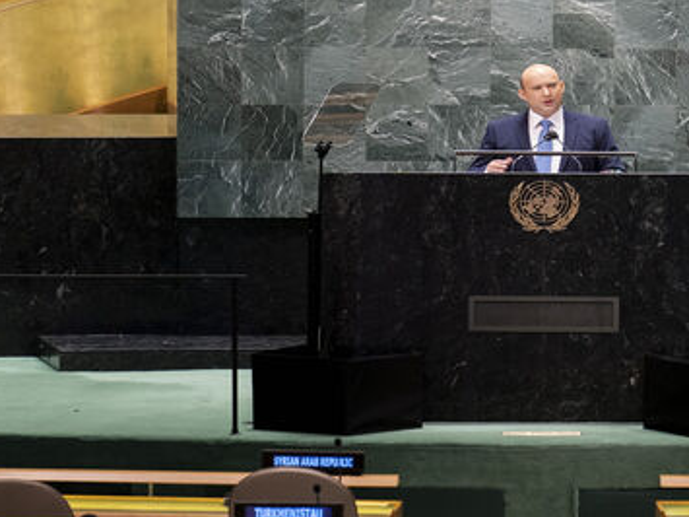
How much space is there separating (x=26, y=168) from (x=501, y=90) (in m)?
2.92

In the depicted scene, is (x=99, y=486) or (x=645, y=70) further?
(x=645, y=70)

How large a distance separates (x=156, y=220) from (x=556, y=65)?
2647 mm

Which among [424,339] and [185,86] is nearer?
[424,339]

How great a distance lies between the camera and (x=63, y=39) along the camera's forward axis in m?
34.9

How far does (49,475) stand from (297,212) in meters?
7.19

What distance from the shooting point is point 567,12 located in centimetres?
2663

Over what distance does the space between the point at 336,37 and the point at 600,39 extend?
155 cm

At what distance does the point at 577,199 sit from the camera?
2222cm

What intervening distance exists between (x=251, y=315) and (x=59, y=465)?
614cm

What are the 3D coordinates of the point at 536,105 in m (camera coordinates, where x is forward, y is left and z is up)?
(23.73, -1.00, 0.80)

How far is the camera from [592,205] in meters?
22.2

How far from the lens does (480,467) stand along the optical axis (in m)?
21.0

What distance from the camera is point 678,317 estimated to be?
22.2 meters

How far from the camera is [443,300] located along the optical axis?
73.1 feet

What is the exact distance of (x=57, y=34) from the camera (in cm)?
3482

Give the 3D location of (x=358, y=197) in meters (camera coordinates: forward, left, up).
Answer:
(22.08, -0.07, 0.30)

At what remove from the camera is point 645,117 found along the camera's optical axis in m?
26.6

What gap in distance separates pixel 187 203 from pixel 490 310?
4839 millimetres

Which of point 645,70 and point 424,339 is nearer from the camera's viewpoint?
point 424,339

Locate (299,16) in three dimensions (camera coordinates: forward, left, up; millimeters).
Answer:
(26591, 260, 1410)
